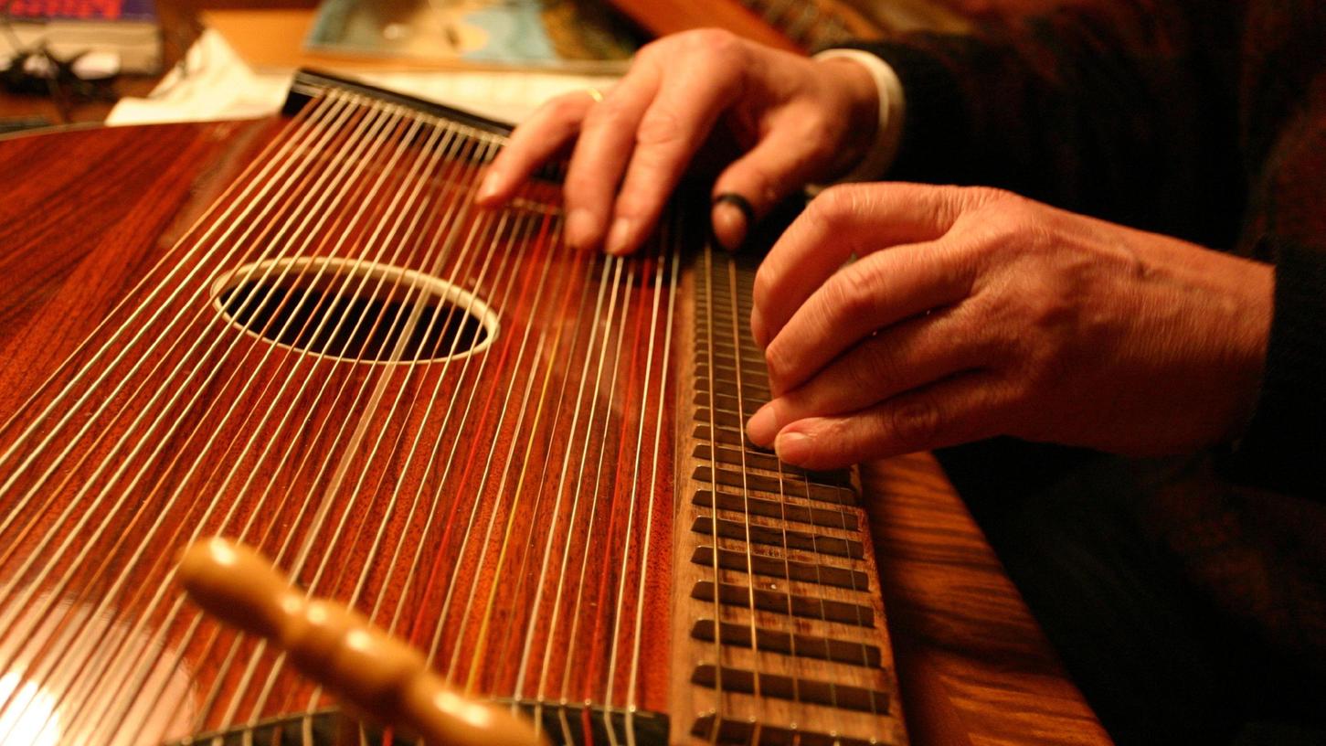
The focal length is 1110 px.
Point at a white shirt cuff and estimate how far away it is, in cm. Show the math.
Pixel: (885, 114)
Endpoints: (869, 52), (882, 175)
Span in pixels = sqrt((882 - 869)**2 + (175 - 52)**2) = 124 px
Physical span ~ 5.2 cm
Depth = focal length * physical span / span in pixels = 1110 * 5.2 / 124 = 46.5 cm
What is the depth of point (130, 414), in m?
0.26
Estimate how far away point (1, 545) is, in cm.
22.3
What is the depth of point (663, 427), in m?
0.29
